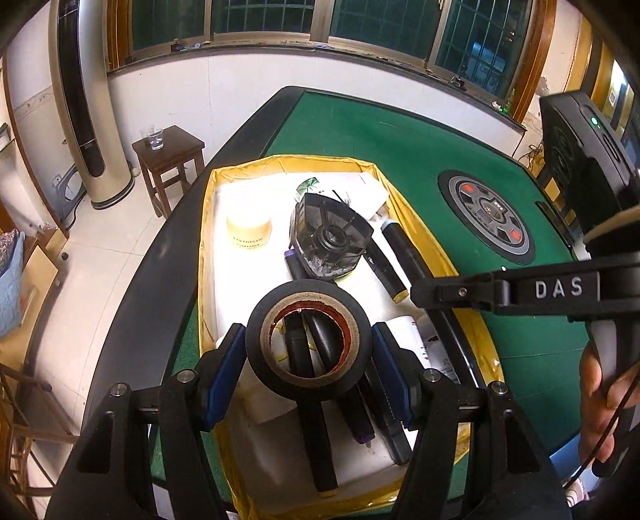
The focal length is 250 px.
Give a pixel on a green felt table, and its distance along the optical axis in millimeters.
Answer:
(400, 144), 403 millimeters

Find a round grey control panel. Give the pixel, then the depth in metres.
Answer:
(486, 216), 0.306 metres

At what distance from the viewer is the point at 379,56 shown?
0.884 meters

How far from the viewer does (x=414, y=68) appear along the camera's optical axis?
87.5 centimetres

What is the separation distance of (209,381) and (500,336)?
10.23 inches

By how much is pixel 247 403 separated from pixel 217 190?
191mm

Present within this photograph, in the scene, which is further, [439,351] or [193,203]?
[193,203]

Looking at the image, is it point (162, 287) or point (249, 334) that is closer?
point (249, 334)

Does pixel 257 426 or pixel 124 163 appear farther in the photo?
pixel 124 163

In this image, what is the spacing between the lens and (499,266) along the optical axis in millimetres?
248

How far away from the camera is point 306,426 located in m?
0.119

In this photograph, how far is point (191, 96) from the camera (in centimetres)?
103.7

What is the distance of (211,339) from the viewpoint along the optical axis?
13.3 cm

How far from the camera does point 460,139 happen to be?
0.523 m

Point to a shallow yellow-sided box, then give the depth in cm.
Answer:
(206, 240), 16.6 cm

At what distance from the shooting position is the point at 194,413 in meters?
0.061

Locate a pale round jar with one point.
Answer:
[249,231]

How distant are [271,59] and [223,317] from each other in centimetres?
127.1

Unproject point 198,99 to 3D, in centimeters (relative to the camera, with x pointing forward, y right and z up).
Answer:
(105.4, -61.3, 91.5)

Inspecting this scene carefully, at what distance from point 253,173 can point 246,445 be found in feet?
0.741

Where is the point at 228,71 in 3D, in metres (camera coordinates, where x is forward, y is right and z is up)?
(0.933, -0.410, 0.985)
